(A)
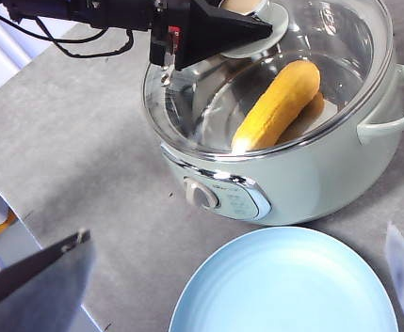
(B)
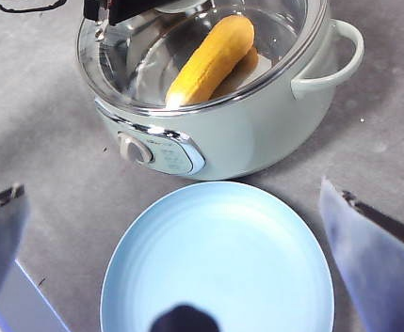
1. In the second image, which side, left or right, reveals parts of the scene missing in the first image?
right
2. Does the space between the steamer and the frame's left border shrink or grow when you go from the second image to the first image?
grow
